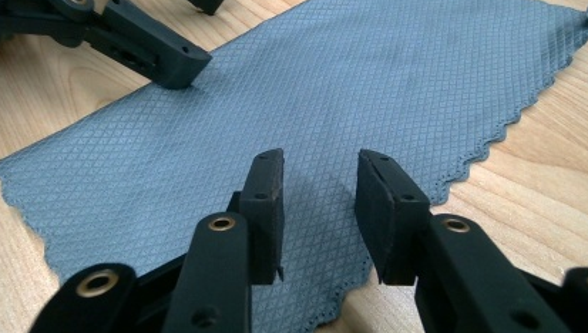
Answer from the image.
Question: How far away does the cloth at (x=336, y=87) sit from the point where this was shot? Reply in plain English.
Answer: Around 6 inches.

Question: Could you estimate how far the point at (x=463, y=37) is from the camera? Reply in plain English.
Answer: About 6 inches.

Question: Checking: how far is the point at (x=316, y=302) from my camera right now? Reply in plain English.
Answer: I'd estimate 4 inches.

